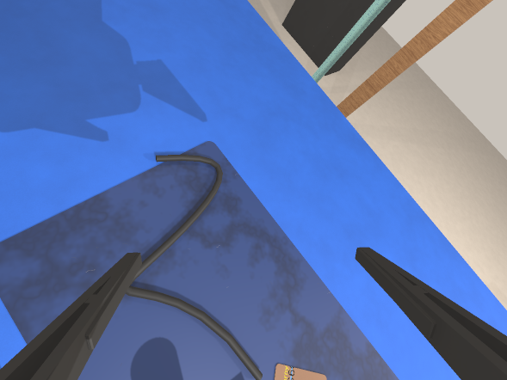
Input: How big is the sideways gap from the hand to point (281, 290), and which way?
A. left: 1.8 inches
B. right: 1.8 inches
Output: B.
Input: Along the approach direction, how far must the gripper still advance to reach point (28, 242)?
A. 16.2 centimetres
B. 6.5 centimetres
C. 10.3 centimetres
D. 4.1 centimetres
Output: B.
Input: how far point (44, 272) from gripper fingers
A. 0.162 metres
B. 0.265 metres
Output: A.
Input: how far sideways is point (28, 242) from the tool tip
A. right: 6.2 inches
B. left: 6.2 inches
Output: B.
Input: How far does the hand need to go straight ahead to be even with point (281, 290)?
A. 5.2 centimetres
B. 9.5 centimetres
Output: B.
